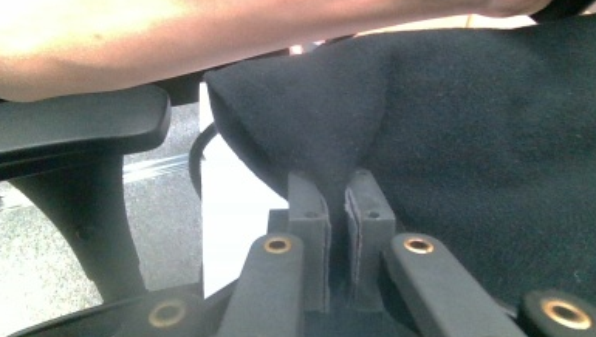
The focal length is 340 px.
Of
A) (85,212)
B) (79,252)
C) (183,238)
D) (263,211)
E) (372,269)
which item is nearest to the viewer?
(372,269)

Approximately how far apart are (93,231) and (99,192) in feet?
0.199

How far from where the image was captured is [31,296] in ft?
3.162

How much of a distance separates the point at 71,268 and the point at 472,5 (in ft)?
4.016

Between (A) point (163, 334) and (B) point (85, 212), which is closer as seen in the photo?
(A) point (163, 334)

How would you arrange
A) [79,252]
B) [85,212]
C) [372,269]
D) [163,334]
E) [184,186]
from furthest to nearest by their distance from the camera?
[184,186], [79,252], [85,212], [372,269], [163,334]

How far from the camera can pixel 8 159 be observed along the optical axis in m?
0.256

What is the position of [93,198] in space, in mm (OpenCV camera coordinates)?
(-203, 30, 330)

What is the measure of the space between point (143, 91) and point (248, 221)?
167mm

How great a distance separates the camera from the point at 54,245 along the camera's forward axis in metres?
1.082

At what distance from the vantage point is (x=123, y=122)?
27.5cm

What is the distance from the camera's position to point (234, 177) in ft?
0.938

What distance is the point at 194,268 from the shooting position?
1009 mm

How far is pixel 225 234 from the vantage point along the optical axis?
0.808 feet

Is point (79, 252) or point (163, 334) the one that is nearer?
point (163, 334)

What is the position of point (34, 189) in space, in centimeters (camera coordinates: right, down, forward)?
(-24.0, 1.9, 30.2)

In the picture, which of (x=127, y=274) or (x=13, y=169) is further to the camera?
(x=127, y=274)

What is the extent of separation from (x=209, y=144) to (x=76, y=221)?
17.0 cm

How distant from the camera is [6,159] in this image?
25.5 centimetres

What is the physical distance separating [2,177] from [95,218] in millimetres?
98

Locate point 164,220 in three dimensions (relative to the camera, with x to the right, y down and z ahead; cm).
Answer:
(-45.1, 17.6, 113.1)

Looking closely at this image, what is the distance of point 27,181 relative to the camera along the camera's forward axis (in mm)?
294

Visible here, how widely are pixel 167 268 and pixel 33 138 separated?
2.753 ft
